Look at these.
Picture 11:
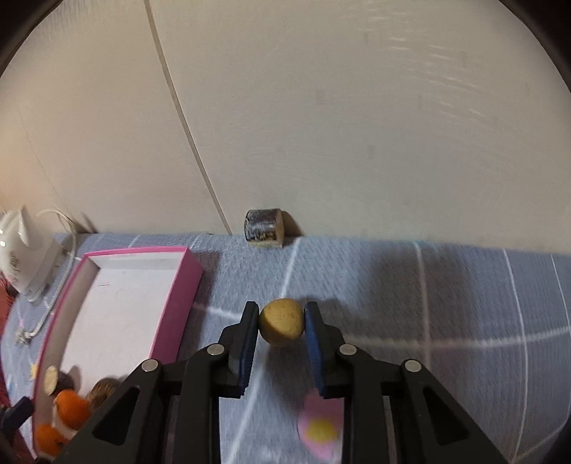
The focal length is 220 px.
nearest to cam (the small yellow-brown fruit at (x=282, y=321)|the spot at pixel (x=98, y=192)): the small yellow-brown fruit at (x=282, y=321)
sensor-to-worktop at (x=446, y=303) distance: 12.3 centimeters
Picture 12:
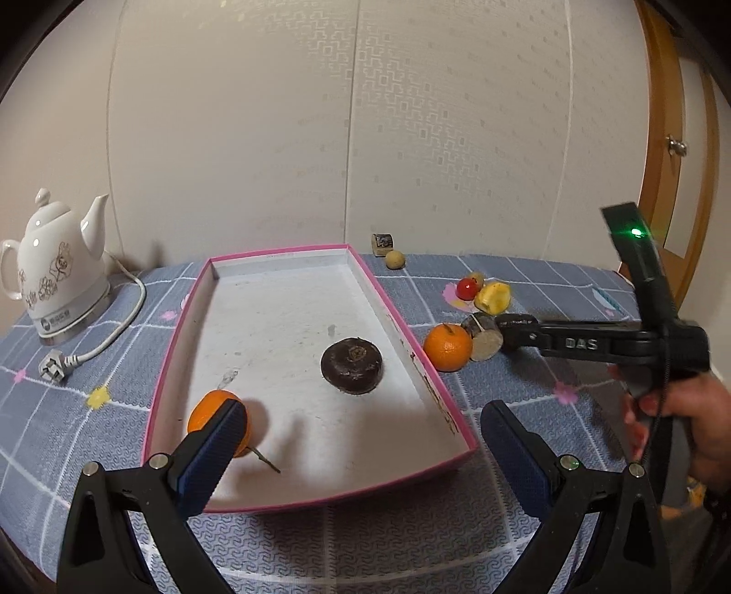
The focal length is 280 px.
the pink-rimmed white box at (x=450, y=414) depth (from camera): 15.9 centimeters
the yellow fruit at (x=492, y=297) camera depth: 29.5 centimeters
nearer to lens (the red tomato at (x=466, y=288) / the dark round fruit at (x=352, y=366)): the dark round fruit
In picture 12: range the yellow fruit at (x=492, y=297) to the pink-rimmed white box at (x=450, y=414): 18.4 centimeters
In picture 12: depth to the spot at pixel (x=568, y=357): 14.4 centimeters
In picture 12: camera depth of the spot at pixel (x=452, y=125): 32.7 centimeters
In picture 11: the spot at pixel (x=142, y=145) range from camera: 16.8 centimeters
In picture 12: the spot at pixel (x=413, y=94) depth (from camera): 29.5 centimeters
